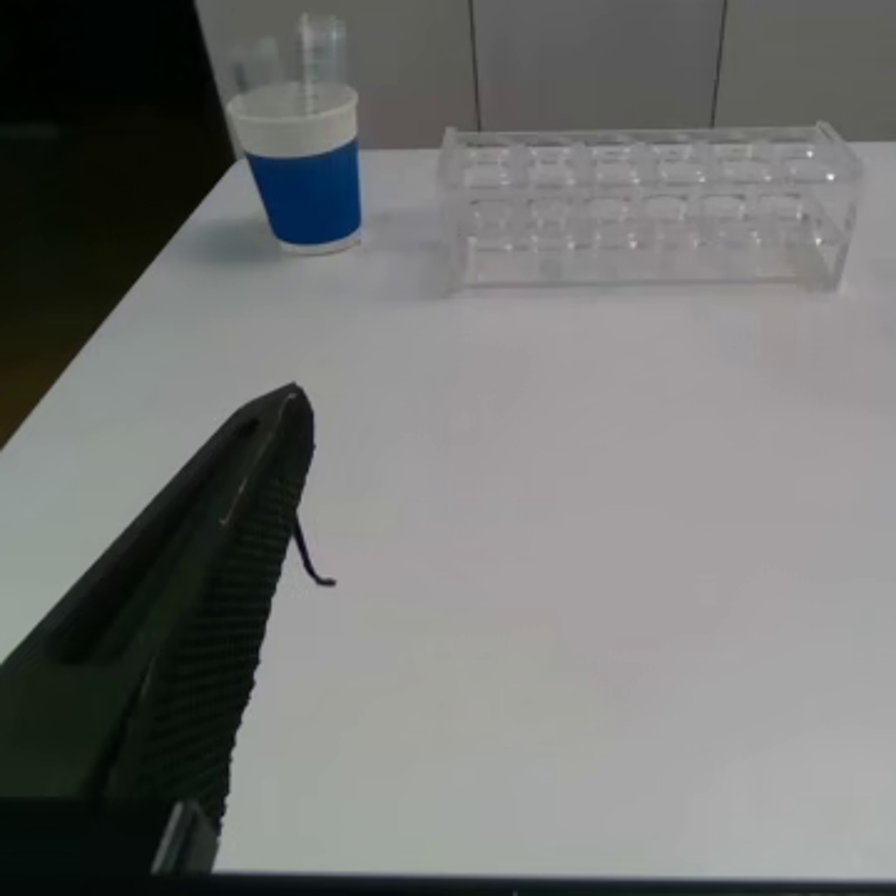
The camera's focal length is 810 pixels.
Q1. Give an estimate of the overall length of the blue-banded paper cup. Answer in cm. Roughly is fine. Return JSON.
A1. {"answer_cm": 10}

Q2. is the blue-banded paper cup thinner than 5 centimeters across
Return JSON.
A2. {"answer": false}

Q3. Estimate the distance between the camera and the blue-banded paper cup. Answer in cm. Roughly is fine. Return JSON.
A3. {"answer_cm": 47}

